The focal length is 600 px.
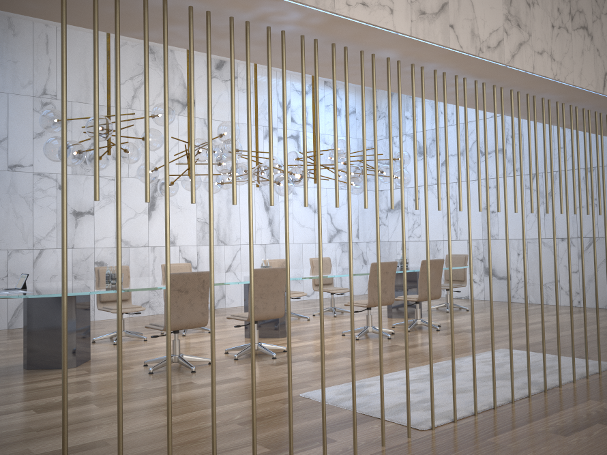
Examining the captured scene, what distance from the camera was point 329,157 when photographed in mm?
9427

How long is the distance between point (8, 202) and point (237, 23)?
7.59m

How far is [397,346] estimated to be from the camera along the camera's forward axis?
7250 mm

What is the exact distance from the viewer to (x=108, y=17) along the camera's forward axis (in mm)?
3243

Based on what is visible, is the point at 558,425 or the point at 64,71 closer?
the point at 64,71

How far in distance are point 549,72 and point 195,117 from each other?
27.0ft

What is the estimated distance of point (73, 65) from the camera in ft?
33.8

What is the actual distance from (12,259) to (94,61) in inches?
313

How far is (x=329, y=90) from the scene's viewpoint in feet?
46.0

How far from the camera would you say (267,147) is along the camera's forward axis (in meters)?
12.8

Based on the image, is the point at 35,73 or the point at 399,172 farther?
the point at 35,73

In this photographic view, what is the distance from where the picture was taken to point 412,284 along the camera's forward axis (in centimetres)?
991

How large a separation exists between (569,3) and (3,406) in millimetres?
5631

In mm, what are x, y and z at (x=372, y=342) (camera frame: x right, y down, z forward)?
(856, 1437, 7580)

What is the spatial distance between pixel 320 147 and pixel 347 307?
4042 millimetres

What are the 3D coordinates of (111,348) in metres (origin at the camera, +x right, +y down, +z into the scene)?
(-2.40, 1.50, 7.58)

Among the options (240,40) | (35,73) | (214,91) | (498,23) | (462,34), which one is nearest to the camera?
(240,40)

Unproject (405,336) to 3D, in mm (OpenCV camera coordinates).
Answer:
(659, 704, 3922)

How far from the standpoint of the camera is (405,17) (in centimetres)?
361

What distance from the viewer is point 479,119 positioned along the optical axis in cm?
1259

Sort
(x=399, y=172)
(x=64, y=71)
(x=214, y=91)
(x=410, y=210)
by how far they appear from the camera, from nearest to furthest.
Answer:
(x=64, y=71) < (x=399, y=172) < (x=214, y=91) < (x=410, y=210)

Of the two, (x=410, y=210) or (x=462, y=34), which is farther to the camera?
(x=410, y=210)

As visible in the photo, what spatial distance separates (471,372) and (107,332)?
556cm
